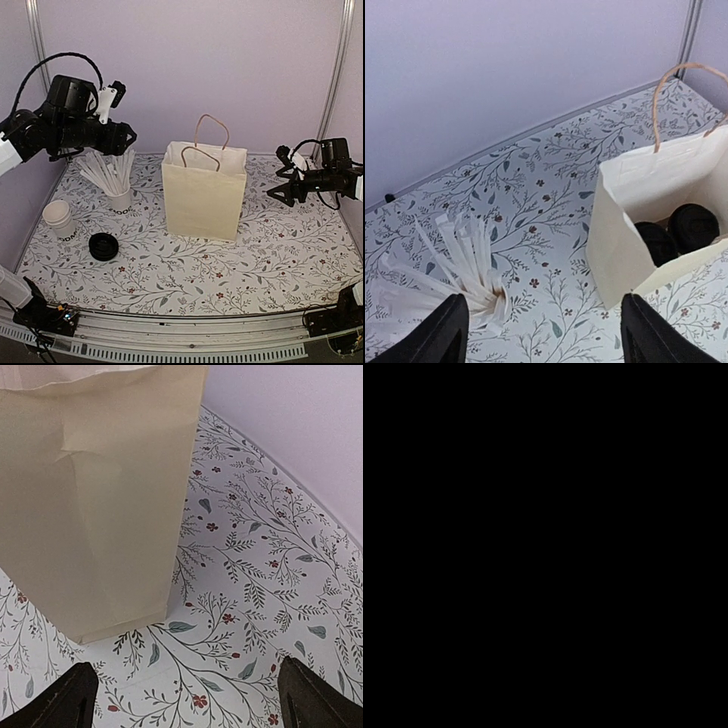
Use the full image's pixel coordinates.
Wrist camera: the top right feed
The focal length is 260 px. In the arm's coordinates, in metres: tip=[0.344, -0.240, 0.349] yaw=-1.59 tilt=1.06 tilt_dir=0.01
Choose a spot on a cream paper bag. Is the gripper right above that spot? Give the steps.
Cream paper bag: pixel (644, 189)
Spot straight below the gripper: (557, 330)
Gap right in the image ≈ 0.117 m
Gap up in the image ≈ 0.154 m
Image right, in the arm's axes = (cos(yaw), sin(yaw)) = (cos(-1.59), sin(-1.59)) = (-0.019, -1.000)
Image up, in the arm's axes = (-sin(yaw), cos(yaw)) = (1.000, -0.019)
Move = gap right · image right + gap up · image up = 0.117 · (-0.019, -1.000) + 0.154 · (1.000, -0.019) = (0.152, -0.120) m
Target = tip + move = (0.344, -0.240) + (0.152, -0.120) = (0.496, -0.360) m
Distance to move = √(0.152² + (-0.120)²) = 0.194 m
Lined up (within 0.02 m)? 0.194 ≥ 0.02, so no
